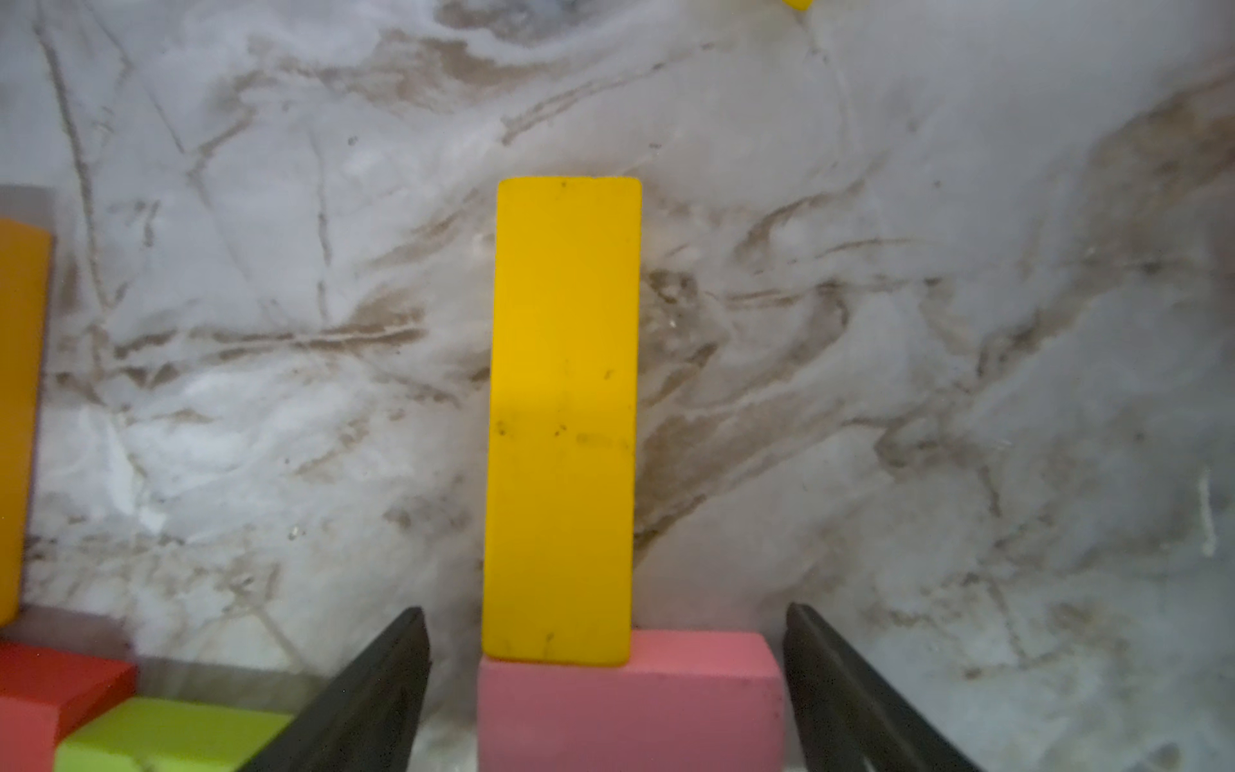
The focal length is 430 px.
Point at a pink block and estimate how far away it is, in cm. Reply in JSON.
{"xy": [679, 711], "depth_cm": 8.5}
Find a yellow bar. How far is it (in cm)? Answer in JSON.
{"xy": [559, 521], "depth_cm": 8.7}
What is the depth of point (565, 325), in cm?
8.7
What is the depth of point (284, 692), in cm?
10.3
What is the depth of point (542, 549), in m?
0.087
